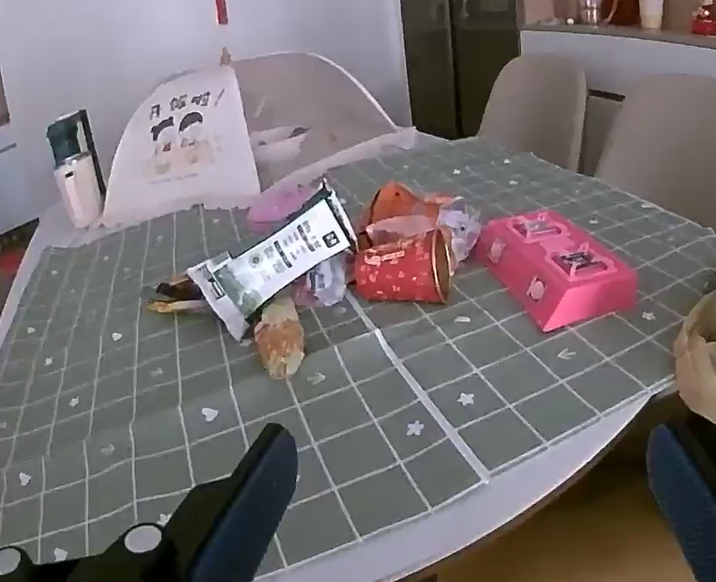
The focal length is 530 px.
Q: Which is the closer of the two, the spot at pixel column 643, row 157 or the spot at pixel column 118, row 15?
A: the spot at pixel column 643, row 157
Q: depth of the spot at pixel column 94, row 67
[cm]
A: ~186.7 cm
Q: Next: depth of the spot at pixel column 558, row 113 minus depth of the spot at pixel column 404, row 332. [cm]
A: ~80.6 cm
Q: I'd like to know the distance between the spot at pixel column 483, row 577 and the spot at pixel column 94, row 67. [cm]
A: ~221.1 cm
